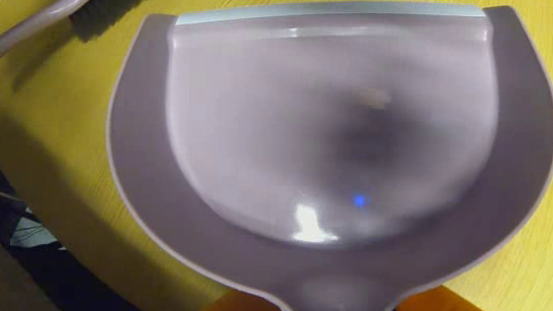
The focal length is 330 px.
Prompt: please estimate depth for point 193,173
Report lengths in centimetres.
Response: 17.7

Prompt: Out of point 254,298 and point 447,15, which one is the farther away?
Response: point 447,15

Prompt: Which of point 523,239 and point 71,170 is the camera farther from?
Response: point 71,170

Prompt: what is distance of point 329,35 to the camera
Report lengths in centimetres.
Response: 16.8

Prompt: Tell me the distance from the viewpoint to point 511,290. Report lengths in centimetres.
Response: 15.5

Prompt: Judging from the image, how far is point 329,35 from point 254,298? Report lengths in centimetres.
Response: 15.4

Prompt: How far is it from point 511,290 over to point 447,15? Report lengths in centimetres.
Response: 20.4

